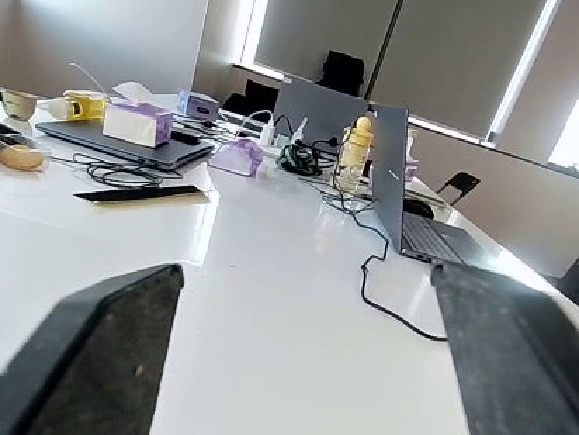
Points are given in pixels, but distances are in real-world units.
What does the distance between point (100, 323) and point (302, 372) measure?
289 mm

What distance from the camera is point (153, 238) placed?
0.504m

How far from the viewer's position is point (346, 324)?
431mm

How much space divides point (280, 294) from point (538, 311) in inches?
15.52

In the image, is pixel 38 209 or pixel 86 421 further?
pixel 38 209

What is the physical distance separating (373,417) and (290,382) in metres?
0.068

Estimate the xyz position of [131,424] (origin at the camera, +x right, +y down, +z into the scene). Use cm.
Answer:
(-2.9, 3.8, 7.9)

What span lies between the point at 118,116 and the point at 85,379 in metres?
0.811

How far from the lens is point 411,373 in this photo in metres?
0.375

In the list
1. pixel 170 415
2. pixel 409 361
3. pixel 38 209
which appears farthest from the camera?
pixel 38 209

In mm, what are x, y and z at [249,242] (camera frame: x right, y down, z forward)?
(-53, 34, 572)

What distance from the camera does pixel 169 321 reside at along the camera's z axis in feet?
0.315

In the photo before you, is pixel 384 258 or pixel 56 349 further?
pixel 384 258

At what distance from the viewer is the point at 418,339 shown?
0.440 meters

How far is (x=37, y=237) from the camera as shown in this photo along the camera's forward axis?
0.429m

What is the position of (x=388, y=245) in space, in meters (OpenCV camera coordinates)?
(0.175, 0.050, 0.741)

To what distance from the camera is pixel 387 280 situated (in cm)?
58.0

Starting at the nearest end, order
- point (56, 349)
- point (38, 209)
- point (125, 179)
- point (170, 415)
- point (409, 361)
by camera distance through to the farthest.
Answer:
point (56, 349), point (170, 415), point (409, 361), point (38, 209), point (125, 179)

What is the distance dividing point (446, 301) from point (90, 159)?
0.712 meters

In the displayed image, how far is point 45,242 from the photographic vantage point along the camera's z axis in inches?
16.75

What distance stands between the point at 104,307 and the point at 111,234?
0.438m

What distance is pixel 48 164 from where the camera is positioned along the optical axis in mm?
636
